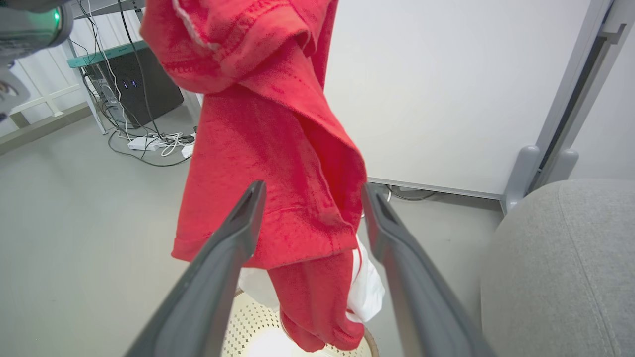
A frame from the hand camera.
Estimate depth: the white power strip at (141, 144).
roughly 1.421 m
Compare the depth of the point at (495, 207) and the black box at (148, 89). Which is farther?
the black box at (148, 89)
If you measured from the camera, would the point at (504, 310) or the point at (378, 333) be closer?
the point at (504, 310)
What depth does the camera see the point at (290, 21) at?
roughly 0.085 m
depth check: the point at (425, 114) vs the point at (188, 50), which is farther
the point at (425, 114)
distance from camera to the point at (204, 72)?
roughly 0.098 m
